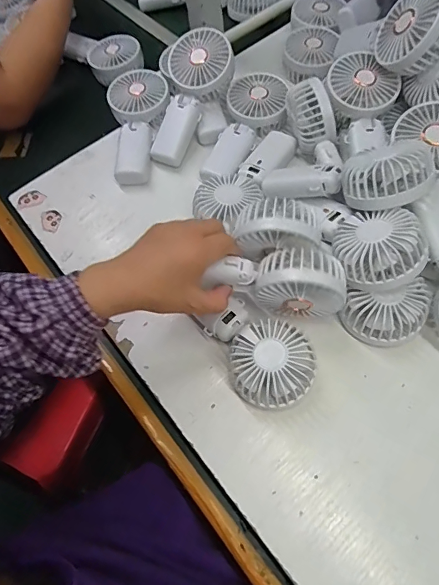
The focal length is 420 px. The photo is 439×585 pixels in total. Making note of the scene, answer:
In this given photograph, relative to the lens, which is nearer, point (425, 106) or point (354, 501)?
point (354, 501)

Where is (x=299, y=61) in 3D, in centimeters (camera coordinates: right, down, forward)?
(11.8, -34.2, 62.1)

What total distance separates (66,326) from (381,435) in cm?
30.5

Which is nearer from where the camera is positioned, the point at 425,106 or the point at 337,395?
the point at 337,395

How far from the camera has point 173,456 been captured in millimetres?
439

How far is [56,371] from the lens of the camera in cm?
34.8

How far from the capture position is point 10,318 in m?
0.324

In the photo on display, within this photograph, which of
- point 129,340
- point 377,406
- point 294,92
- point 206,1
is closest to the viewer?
point 377,406

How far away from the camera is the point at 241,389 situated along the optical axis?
39.9 cm

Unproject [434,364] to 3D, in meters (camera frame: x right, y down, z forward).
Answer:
(0.219, 0.074, 0.427)

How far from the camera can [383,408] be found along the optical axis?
412 millimetres

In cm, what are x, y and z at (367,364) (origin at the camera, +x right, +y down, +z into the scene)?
(15.4, 7.5, 43.4)

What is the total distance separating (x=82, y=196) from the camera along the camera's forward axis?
0.574 meters

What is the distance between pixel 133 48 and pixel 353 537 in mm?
753

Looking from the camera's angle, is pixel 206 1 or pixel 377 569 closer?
pixel 377 569

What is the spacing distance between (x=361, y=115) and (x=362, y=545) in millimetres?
461

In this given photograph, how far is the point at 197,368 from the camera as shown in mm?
447

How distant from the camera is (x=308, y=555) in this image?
1.183ft

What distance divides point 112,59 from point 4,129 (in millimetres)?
210

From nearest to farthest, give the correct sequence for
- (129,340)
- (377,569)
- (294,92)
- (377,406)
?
1. (377,569)
2. (377,406)
3. (129,340)
4. (294,92)

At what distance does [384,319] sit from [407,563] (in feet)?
0.691

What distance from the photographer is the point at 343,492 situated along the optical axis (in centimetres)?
38.1

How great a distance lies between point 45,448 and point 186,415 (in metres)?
0.448
